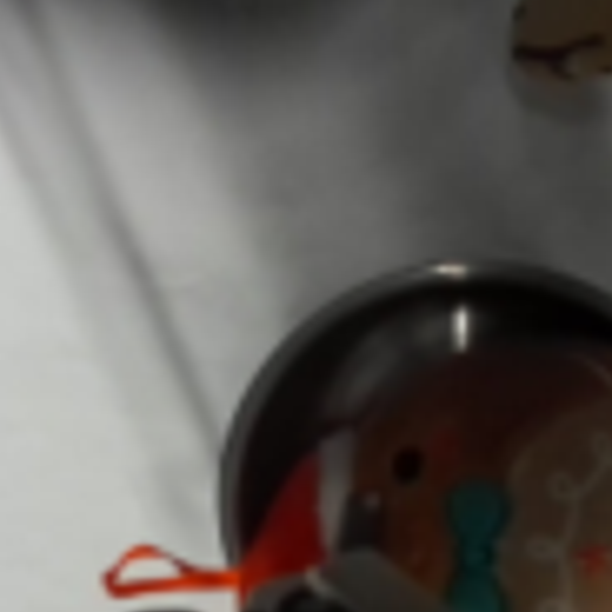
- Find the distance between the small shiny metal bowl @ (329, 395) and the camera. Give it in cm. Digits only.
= 22.5
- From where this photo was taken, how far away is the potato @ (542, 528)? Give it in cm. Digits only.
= 16.6
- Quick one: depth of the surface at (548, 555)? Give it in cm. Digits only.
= 16.5
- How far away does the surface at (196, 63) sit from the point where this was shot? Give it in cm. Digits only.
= 24.2
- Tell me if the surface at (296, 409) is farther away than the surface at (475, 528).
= yes
